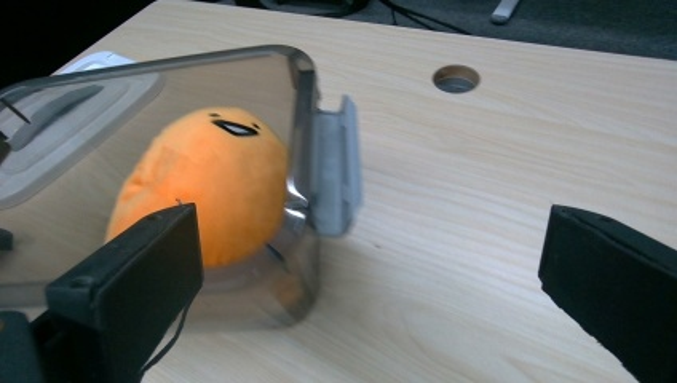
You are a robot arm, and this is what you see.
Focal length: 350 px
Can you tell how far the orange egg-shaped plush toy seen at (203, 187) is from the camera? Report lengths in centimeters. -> approx. 18.9 centimeters
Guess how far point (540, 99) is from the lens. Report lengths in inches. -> approx. 13.4 inches
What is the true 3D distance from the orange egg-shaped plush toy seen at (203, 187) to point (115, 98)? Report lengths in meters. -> approx. 0.133 meters
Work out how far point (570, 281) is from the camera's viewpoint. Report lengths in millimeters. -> approx. 76 millimeters
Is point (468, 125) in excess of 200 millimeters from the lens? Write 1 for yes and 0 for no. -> 1
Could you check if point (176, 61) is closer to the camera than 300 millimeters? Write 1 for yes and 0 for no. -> 1
